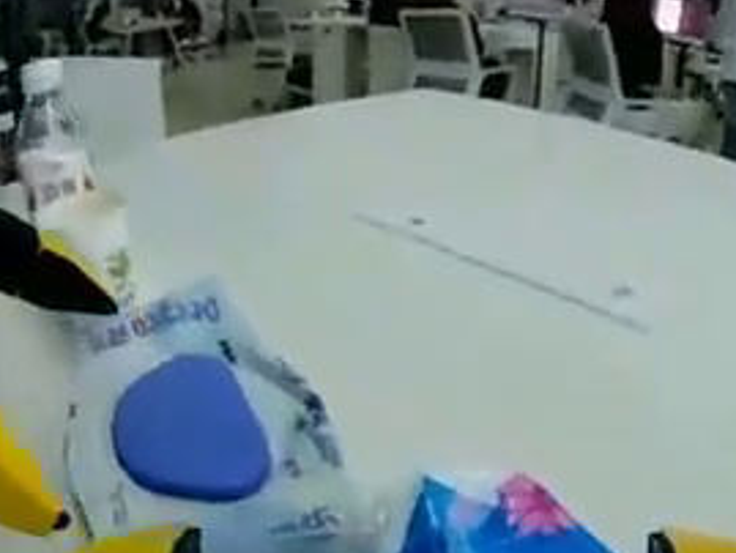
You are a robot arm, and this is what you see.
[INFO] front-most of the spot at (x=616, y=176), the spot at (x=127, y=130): the spot at (x=616, y=176)
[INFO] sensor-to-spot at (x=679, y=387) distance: 30.1 centimeters
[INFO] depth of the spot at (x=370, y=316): 38.1 centimeters
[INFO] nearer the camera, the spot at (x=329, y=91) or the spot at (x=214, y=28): the spot at (x=329, y=91)
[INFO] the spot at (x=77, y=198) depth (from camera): 37.6 centimeters
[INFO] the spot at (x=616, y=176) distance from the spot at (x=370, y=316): 44.2 centimeters
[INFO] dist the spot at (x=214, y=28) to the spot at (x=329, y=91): 217.0 centimeters
